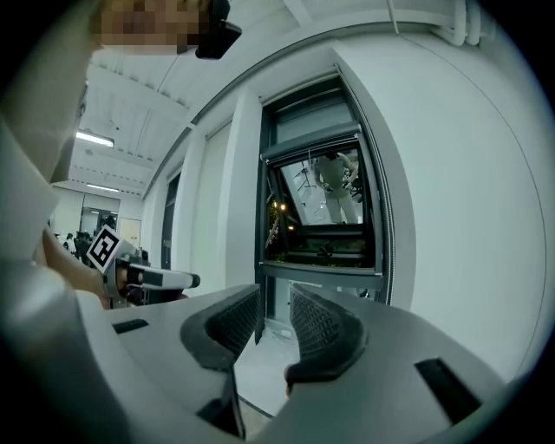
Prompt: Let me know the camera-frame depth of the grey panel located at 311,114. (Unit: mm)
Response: About 1033 millimeters.

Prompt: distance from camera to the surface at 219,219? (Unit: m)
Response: About 0.699 meters.

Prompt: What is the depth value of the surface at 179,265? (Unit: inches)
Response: About 44.0 inches.

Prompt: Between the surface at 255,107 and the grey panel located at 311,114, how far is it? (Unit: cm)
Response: About 53.6 centimeters.

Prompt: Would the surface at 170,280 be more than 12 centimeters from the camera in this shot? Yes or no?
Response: Yes.

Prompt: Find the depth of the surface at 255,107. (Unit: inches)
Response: About 36.8 inches.

